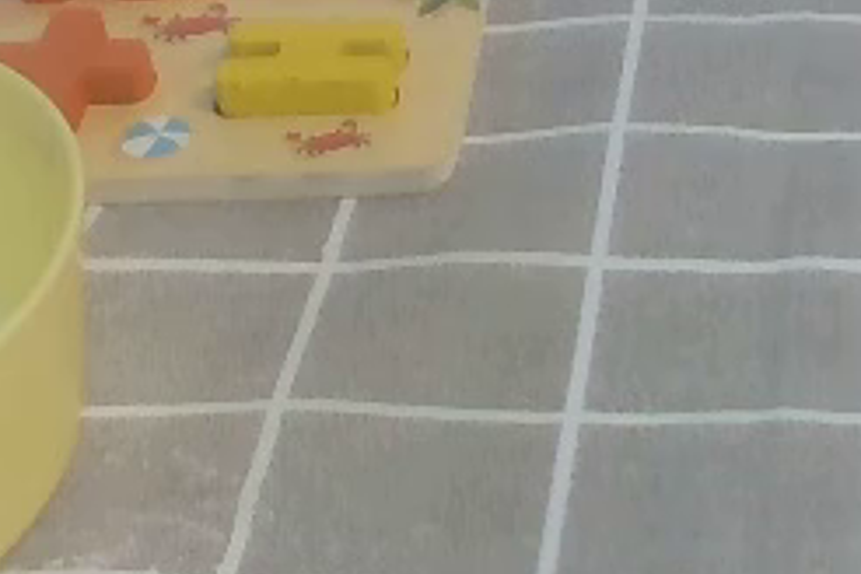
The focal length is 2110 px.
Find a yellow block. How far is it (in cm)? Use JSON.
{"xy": [292, 68], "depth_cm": 39.7}
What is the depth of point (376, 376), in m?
0.346
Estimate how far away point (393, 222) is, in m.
0.377
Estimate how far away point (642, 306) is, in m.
0.353
